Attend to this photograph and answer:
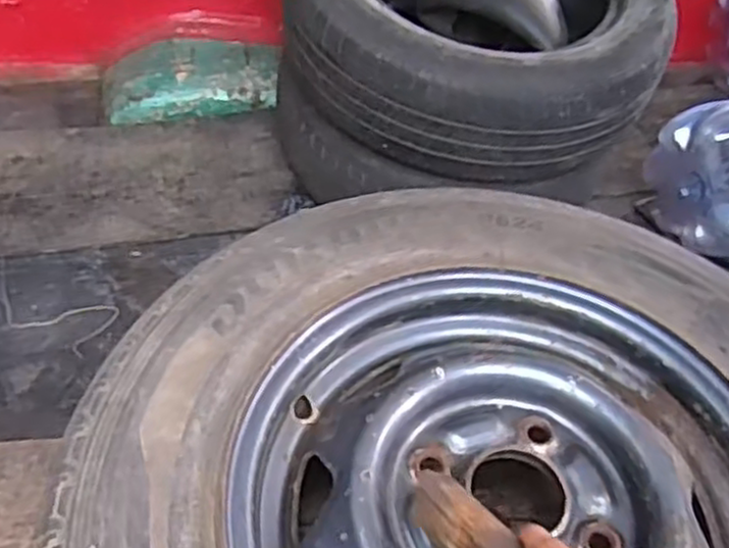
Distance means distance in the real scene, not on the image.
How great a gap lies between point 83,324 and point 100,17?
659 mm

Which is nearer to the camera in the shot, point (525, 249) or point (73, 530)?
point (73, 530)

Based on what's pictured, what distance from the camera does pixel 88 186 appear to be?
125.4 centimetres

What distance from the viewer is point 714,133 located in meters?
1.11

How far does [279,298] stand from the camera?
1.799ft

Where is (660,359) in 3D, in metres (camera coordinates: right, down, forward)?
(0.218, 0.063, 0.554)

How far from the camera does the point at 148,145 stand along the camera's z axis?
1.31 m

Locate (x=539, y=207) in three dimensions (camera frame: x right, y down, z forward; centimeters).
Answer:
(14.7, -5.6, 62.7)

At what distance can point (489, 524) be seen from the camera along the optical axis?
0.41 metres

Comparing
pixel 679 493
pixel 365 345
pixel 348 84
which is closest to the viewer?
pixel 679 493

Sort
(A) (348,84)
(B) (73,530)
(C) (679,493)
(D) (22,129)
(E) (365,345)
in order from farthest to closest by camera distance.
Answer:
1. (D) (22,129)
2. (A) (348,84)
3. (E) (365,345)
4. (C) (679,493)
5. (B) (73,530)

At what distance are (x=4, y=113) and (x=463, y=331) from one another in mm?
1074

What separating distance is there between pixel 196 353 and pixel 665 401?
0.34 m

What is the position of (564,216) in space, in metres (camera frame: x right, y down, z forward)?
(0.164, -0.047, 0.616)

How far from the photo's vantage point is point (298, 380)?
1.729 feet

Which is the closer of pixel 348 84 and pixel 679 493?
pixel 679 493

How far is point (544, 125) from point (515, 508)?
52.4cm

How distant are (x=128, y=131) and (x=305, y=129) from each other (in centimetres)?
36.6

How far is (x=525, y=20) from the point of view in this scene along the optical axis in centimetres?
107.5

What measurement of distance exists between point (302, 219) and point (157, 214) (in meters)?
0.69

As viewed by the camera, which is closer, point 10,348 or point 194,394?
point 194,394

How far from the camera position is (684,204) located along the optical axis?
117.5 centimetres

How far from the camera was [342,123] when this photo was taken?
106.5cm
